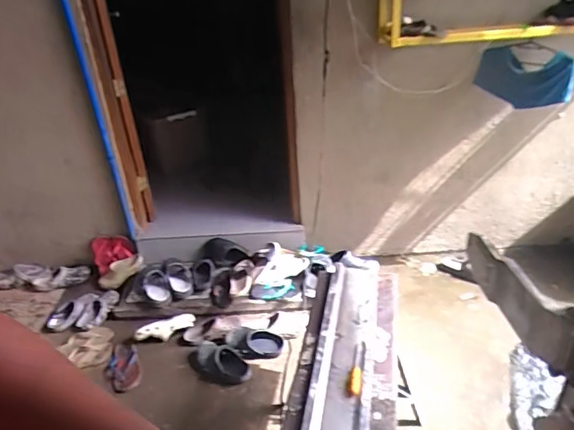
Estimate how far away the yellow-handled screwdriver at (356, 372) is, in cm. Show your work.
Edges: (359, 344), (354, 397)
Real span parallel to the image plane ≈ 14.5 cm
Span in pixels = √((359 − 354)² + (397 − 344)²) = 53 px
Focal length ≈ 470 px
Distance = focal length × real span ÷ span in pixels = 470 × 14.5 ÷ 53 = 128.6 cm
